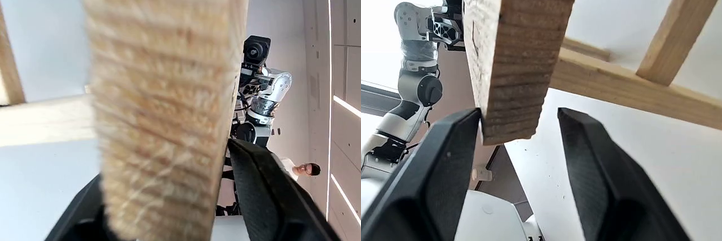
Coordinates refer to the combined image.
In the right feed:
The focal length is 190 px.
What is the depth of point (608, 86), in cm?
11.1
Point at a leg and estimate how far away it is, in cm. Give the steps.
Location: (688, 7)
Edges: (671, 1), (707, 18)
Apparent size = √((707 - 671)² + (18 - 1)²) = 40 px
Physical size ≈ 2.3 cm
Depth = focal length · physical size / apparent size = 190 · 2.3 / 40 = 10.9 cm
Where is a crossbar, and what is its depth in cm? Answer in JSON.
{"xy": [631, 86], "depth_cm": 11.4}
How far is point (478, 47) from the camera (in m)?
0.105
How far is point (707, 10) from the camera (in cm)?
10.4
